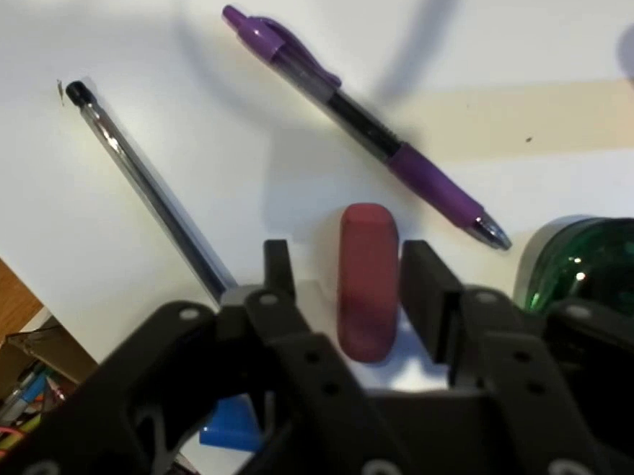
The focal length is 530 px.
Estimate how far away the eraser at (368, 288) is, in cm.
19.3
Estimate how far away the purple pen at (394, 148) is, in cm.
20.6
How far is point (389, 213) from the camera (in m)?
0.20
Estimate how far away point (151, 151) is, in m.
0.21
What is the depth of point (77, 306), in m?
0.21
